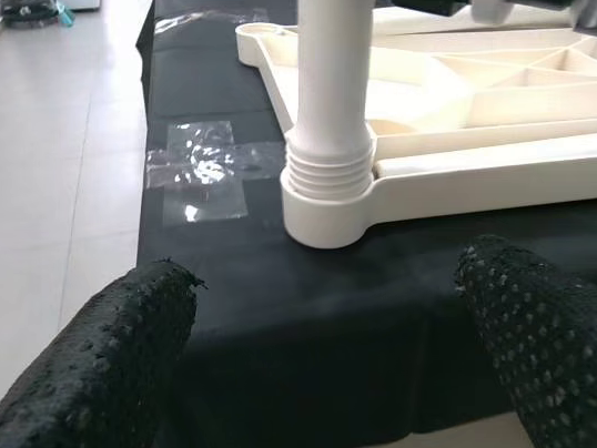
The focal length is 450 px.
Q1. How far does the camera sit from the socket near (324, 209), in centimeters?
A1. About 27.7 centimeters.

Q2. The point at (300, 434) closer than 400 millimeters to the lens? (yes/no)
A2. yes

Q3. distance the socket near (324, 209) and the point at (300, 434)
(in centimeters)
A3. I'd say 15.5 centimeters.

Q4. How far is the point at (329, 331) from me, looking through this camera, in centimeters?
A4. Roughly 27.7 centimeters.

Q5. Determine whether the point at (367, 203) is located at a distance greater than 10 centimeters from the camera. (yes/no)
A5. yes

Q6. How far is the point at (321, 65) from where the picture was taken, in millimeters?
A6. 233 millimeters from the camera.

